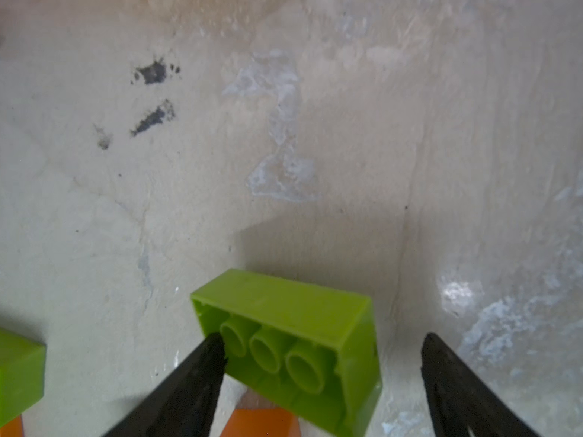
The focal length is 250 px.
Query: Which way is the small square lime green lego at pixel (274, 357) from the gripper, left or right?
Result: Left
